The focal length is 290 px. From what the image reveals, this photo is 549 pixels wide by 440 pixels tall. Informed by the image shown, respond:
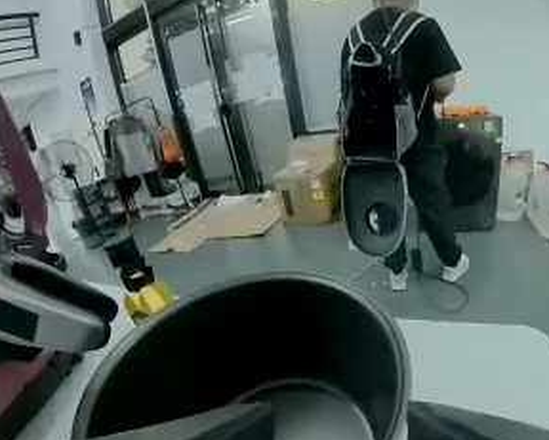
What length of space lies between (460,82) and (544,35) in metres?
0.84

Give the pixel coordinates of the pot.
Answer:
(233, 351)

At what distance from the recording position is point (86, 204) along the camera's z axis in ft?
12.83

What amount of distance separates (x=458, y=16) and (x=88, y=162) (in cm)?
453.3

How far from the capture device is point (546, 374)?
0.656 ft

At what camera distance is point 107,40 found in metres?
3.58

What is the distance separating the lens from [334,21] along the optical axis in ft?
8.28

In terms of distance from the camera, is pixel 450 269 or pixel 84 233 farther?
pixel 84 233

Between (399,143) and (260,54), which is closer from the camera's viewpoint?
(399,143)

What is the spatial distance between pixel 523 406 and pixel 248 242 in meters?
2.39

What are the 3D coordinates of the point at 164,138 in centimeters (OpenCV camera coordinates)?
(-127.4, -94.9, 335.0)

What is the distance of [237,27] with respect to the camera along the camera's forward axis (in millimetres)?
2930

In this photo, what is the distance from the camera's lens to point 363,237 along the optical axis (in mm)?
1273

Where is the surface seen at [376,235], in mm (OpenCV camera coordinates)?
(459, 63, 1248)

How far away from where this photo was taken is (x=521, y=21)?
158.3cm

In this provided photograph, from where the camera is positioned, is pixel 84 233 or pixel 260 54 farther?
pixel 84 233

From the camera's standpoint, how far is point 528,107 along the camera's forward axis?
1.80m

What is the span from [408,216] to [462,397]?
227.7 cm
